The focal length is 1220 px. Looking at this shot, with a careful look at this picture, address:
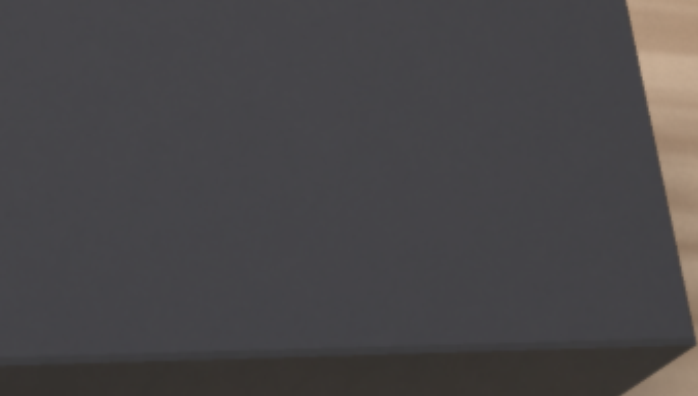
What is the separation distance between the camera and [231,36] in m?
0.166

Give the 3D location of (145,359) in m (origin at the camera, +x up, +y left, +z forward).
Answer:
(-0.019, 0.025, 0.148)

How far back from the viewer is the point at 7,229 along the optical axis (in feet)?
0.494

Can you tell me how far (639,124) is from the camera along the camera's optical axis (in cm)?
17.0

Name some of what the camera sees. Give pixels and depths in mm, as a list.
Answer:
- box (229, 194): 157 mm

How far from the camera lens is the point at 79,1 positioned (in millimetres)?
164

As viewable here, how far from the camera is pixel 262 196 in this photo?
0.157 m

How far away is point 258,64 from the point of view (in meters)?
0.165

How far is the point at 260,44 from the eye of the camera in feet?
0.544

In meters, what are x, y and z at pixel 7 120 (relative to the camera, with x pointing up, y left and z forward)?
(0.010, 0.044, 0.156)

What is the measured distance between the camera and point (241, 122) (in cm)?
16.1
